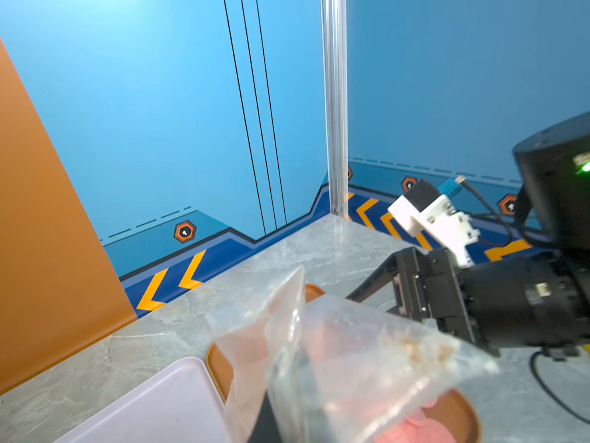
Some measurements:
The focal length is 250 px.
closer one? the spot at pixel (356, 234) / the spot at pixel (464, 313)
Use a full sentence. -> Of the spot at pixel (356, 234) and the spot at pixel (464, 313), the camera is closer to the spot at pixel (464, 313).
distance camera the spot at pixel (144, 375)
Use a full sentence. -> The spot at pixel (144, 375) is at a depth of 0.374 meters.
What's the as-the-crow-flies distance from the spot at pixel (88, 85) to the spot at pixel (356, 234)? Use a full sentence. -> From the spot at pixel (88, 85) to the spot at pixel (356, 234) it is 0.588 meters.
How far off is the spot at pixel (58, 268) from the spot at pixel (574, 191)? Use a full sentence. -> The distance separating the spot at pixel (574, 191) and the spot at pixel (58, 268) is roughly 0.600 meters.
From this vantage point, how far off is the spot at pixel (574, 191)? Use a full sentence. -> The camera sees the spot at pixel (574, 191) at a depth of 0.133 meters.
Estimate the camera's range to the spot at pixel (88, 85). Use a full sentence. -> The range from the camera to the spot at pixel (88, 85) is 0.366 meters.
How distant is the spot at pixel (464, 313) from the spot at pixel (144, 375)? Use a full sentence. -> The spot at pixel (144, 375) and the spot at pixel (464, 313) sit about 0.428 meters from each other.
